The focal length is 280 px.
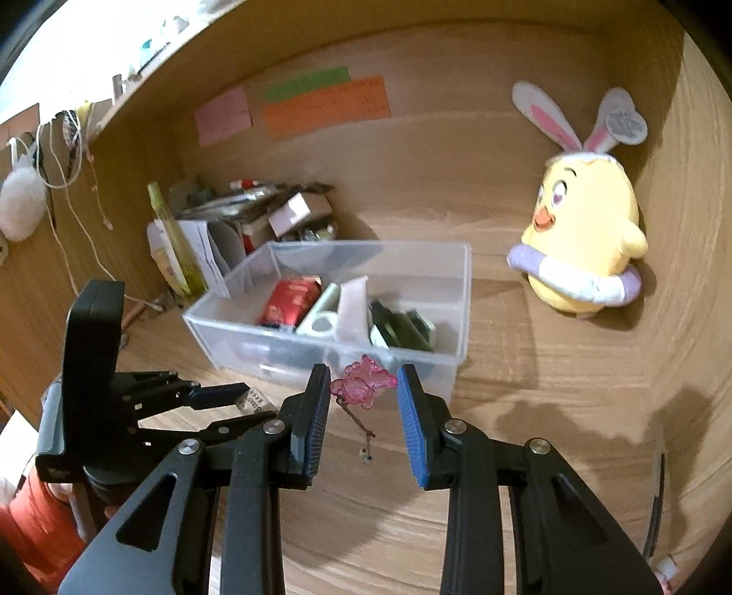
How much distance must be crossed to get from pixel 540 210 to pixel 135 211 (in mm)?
665

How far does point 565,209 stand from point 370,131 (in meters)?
0.276

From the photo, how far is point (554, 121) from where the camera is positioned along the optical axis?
21.7cm

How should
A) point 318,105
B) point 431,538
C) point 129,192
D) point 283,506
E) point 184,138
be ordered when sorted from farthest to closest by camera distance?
point 184,138 → point 129,192 → point 318,105 → point 283,506 → point 431,538

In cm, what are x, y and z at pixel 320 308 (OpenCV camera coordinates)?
(-4.6, 0.5, 32.2)

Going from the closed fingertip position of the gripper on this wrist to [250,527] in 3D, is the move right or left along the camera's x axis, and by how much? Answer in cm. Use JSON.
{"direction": "left", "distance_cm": 2.3}

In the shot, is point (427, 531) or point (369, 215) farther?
point (369, 215)

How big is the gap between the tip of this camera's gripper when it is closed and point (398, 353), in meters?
0.049

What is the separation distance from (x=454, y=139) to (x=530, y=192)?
12.5cm

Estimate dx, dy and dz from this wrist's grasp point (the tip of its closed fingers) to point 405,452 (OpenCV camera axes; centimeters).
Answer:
(3.1, 7.3, 5.7)

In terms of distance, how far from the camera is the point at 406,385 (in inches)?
4.03

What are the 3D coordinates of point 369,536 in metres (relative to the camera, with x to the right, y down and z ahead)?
(0.006, 0.150, 0.136)

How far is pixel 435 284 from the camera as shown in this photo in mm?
312

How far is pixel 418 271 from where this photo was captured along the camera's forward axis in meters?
0.309

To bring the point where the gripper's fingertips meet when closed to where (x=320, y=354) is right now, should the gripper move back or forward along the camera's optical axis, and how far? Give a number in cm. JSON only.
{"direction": "forward", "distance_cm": 7.2}

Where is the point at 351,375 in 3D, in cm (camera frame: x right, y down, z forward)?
(-0.4, 3.2, 12.5)

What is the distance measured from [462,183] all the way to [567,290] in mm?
219

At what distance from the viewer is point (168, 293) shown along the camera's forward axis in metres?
0.460

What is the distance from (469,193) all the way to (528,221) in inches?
3.72

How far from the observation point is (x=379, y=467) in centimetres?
18.0

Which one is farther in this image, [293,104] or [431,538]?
[293,104]

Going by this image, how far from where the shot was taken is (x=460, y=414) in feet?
0.667

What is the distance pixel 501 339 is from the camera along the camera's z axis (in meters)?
0.258

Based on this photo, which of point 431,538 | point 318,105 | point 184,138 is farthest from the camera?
point 184,138

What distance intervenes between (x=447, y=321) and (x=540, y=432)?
0.516 ft

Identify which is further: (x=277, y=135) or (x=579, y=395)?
(x=277, y=135)

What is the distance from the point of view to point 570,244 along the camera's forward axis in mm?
203
